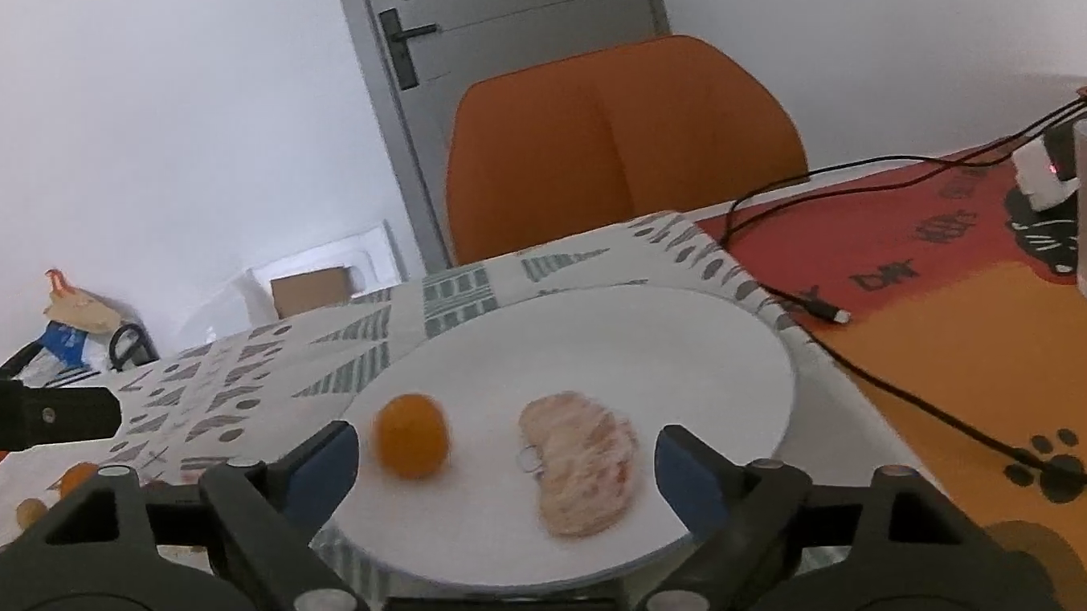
Q1. From this photo, how wide is the small round orange at x=412, y=435 (m)?
A1. The true width of the small round orange at x=412, y=435 is 0.033 meters.

Q2. How far away does the small round orange at x=412, y=435 sit from the point where this was shot (m)?
A2. Judging by eye, the small round orange at x=412, y=435 is 0.239 meters from the camera.

Q3. I'd like the distance from the camera to the white plate at x=688, y=337. In m, please.
A3. From the lens, the white plate at x=688, y=337 is about 0.281 meters away.

